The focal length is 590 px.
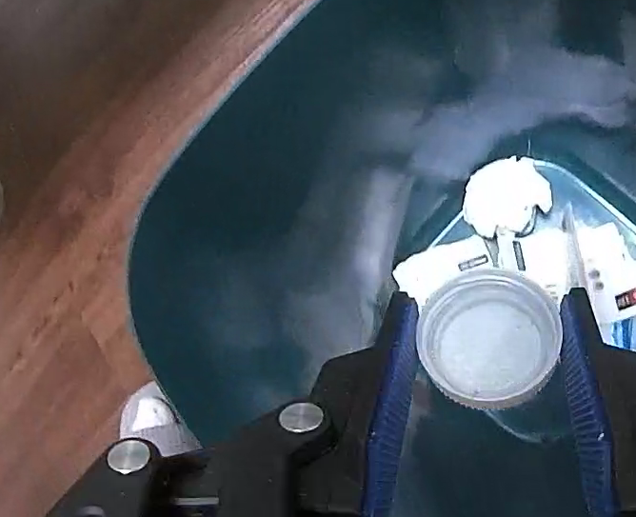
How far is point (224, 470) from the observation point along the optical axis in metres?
0.076

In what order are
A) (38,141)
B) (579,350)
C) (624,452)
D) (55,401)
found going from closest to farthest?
(624,452) → (579,350) → (55,401) → (38,141)

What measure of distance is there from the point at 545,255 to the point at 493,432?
140 mm

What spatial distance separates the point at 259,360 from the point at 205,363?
0.042 metres

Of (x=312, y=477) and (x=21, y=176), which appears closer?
(x=312, y=477)

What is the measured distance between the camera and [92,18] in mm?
661

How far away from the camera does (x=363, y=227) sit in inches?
14.52

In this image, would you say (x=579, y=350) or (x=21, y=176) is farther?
(x=21, y=176)

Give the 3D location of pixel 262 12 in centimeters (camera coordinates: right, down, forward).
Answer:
(-6.5, -24.0, 55.2)

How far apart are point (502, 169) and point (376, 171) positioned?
0.125 meters

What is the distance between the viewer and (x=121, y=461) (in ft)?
0.258

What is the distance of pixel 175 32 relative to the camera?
595mm

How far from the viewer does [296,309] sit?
1.049 ft

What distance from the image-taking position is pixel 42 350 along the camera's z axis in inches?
24.65

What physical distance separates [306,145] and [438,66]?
0.260 feet

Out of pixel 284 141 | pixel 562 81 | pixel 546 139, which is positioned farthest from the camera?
pixel 546 139

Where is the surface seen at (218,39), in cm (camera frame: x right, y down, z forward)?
(-11.1, -21.6, 56.9)

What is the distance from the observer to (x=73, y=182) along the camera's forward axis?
0.629 metres

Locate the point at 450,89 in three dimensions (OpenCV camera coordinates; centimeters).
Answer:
(7.0, -9.1, 30.1)

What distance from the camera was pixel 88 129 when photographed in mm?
631

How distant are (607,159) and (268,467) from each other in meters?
0.365

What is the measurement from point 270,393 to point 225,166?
10.0cm

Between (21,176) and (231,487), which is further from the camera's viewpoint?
(21,176)
